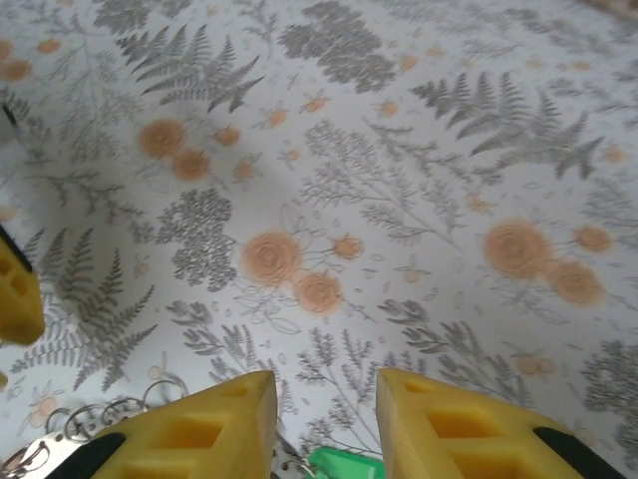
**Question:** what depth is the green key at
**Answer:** 8.7 in

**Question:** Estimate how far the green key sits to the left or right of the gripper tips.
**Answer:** 0.2 in right

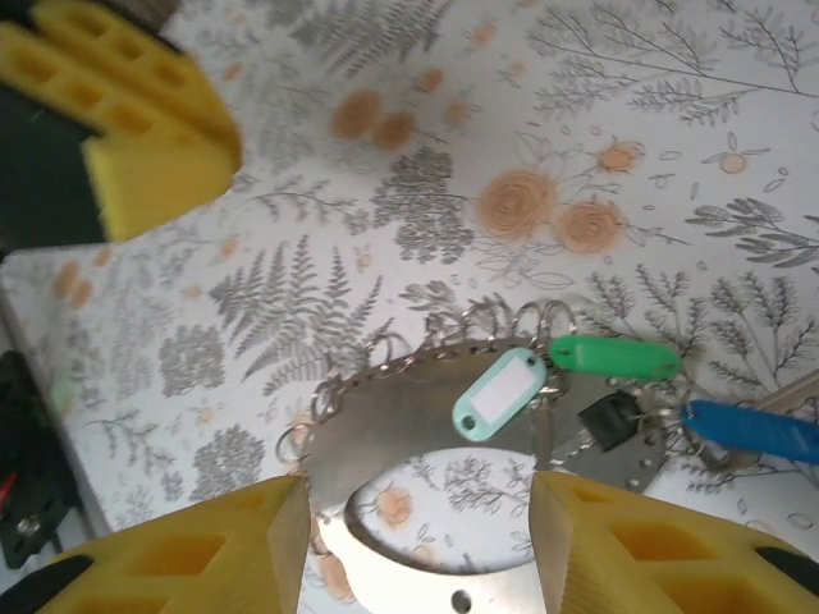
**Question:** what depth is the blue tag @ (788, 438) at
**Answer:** 6.5 in

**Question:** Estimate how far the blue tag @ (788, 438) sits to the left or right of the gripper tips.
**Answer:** 4.9 in right

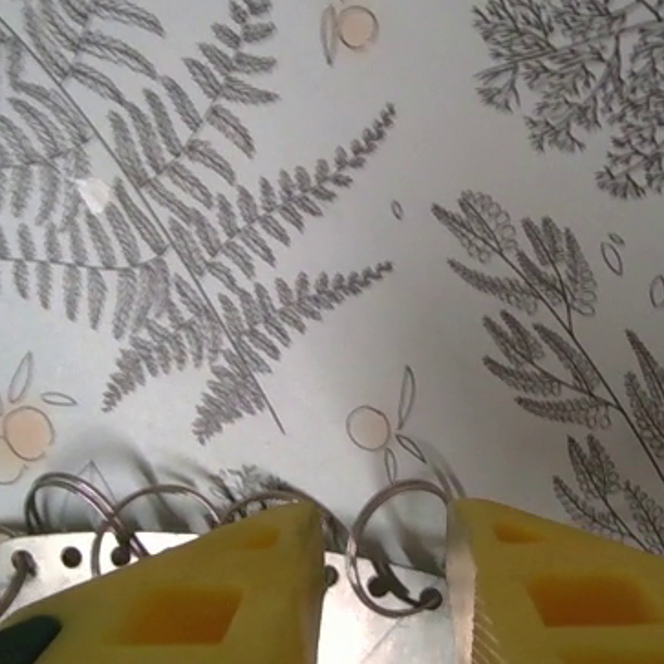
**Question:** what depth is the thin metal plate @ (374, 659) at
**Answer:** 5.3 in

